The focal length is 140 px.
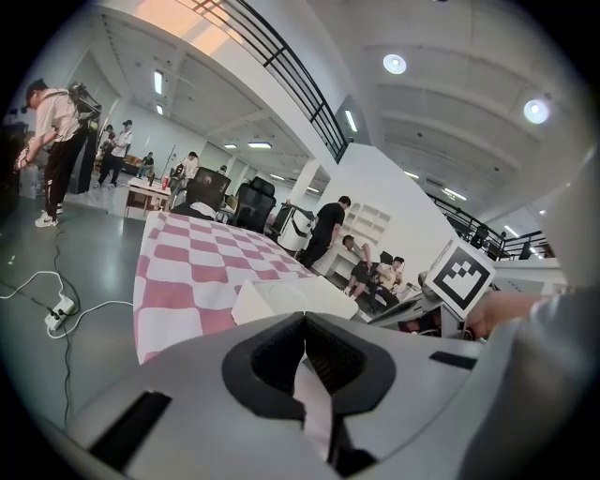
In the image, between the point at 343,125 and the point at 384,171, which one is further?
the point at 343,125

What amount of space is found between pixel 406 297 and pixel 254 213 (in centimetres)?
306.4

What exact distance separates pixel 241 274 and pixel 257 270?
0.218ft

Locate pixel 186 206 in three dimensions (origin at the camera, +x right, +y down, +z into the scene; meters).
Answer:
(-1.405, -0.431, 1.410)

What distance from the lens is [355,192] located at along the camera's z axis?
3286mm

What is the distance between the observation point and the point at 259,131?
3.173 m

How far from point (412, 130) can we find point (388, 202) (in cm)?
404.8

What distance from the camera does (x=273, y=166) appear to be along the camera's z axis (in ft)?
17.307

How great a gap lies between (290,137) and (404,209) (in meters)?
3.167

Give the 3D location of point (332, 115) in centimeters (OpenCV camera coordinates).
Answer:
(75.4, -316.2, 280.3)

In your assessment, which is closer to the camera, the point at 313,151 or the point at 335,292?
the point at 335,292

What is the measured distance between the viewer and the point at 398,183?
2815 millimetres

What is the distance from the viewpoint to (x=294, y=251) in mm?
2757

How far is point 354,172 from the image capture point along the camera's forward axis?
3.365 metres

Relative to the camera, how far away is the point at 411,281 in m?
2.562

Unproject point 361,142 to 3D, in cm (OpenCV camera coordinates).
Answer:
(252.2, -427.4, 503.9)

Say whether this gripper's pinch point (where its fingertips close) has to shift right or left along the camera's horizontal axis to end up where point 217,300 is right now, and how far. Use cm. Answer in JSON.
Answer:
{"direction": "left", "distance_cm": 17.0}

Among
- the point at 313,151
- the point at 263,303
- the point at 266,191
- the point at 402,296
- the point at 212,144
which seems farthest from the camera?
the point at 212,144

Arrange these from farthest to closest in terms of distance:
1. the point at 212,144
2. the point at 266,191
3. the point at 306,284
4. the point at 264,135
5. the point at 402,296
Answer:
the point at 212,144, the point at 264,135, the point at 402,296, the point at 266,191, the point at 306,284

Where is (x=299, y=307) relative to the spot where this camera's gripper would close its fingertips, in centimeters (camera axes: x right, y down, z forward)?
(-1.2, 5.7, 11.5)

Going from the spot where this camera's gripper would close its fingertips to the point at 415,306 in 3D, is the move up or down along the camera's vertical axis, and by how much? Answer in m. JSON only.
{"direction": "down", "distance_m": 0.042}

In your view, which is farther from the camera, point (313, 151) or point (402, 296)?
point (313, 151)

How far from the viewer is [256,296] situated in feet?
0.650

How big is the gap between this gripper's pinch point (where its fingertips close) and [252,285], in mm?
129

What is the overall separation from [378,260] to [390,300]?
2.647 ft

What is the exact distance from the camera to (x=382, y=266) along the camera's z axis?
2.479 meters

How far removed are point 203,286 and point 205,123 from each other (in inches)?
235.03
